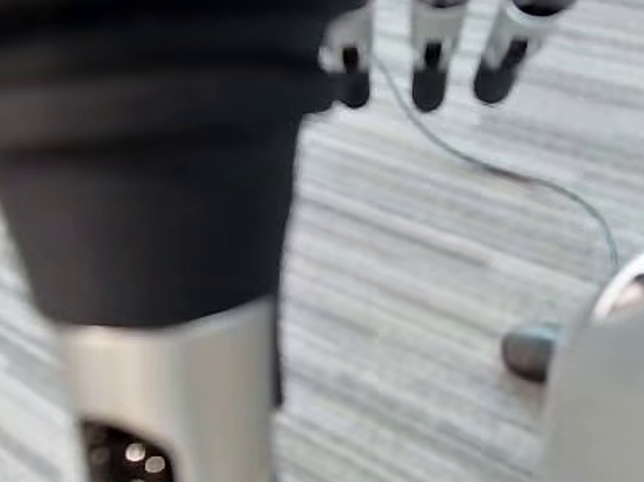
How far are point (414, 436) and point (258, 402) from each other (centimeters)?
54 cm
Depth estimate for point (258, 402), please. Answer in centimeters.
12 cm
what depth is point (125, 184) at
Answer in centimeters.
10 cm
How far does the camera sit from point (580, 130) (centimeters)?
58 cm
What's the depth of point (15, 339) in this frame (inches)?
35 in
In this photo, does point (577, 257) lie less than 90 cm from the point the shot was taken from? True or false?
true
